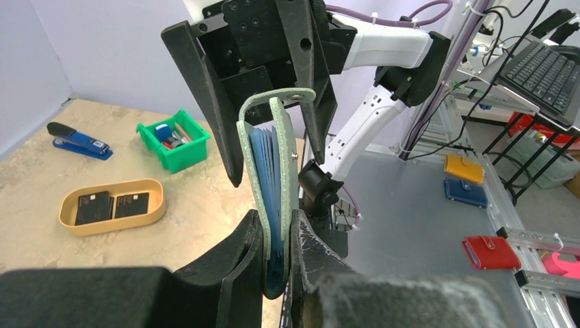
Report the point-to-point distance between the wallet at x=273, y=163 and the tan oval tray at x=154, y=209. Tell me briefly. About 614 mm apart.
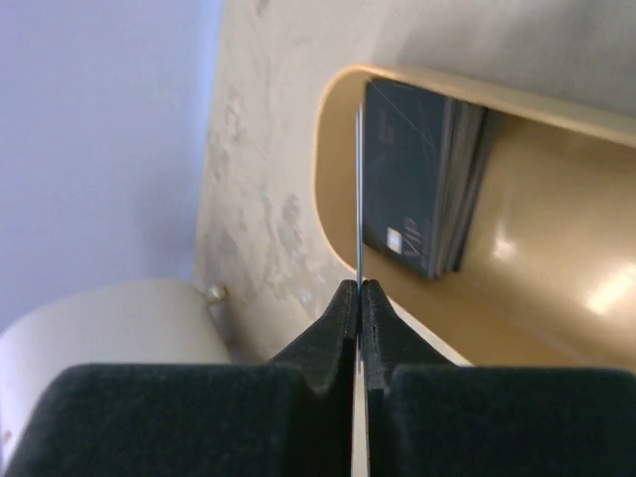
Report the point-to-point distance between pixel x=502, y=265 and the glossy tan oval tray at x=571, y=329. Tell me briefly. About 40 mm apart.
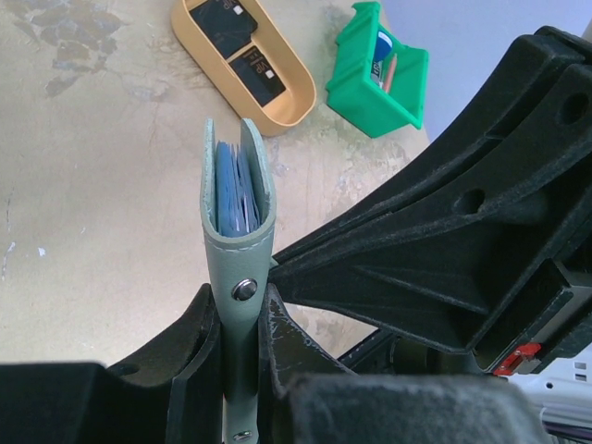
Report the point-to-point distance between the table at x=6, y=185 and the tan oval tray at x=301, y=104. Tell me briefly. About 332 mm apart.
